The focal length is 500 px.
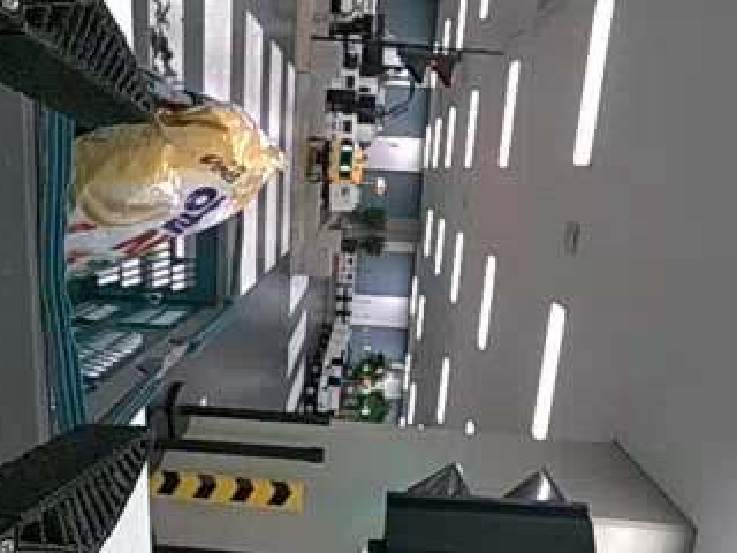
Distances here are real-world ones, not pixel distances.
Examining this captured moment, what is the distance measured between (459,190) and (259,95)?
16.745ft

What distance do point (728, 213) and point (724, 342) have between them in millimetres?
599

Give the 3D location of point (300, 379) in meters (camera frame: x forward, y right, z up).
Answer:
(8.385, -1.153, -1.728)

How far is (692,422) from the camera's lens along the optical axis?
253.9 cm

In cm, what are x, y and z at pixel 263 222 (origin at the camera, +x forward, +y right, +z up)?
(475.2, -100.9, 52.0)

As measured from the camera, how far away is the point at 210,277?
0.495m

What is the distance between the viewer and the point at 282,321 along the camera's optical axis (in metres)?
6.299

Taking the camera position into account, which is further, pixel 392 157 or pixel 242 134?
pixel 392 157

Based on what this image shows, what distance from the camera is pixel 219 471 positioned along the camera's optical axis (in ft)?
8.423

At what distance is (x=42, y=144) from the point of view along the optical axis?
196mm

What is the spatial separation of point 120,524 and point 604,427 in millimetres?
3412

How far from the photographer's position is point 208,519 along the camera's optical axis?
98.72 inches

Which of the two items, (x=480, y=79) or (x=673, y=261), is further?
(x=480, y=79)

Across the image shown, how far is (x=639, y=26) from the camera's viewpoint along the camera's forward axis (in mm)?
3299

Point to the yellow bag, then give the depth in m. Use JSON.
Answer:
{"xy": [164, 171], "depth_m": 0.321}

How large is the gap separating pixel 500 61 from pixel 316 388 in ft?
20.837

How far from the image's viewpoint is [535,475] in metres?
2.005

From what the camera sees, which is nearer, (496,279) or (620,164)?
(620,164)
